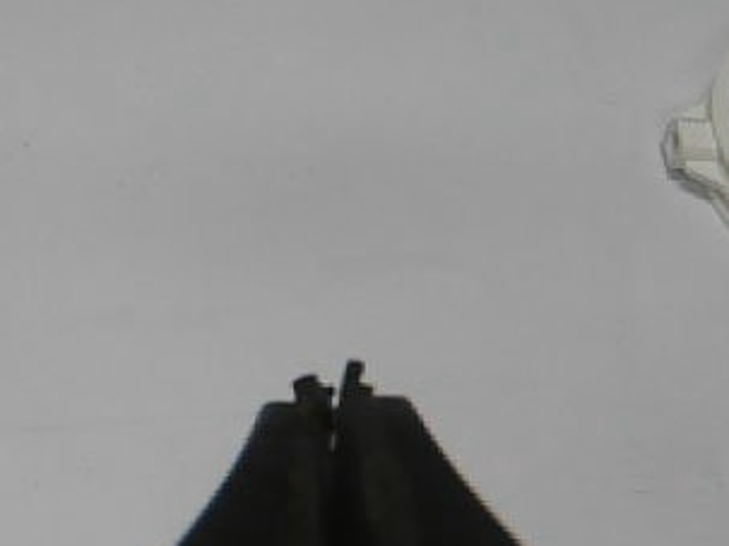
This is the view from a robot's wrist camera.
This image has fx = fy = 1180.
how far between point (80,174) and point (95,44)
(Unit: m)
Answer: 0.06 m
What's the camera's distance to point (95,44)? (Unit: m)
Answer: 0.42 m
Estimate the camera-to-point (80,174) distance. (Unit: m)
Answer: 0.39 m
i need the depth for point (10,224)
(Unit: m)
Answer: 0.37 m
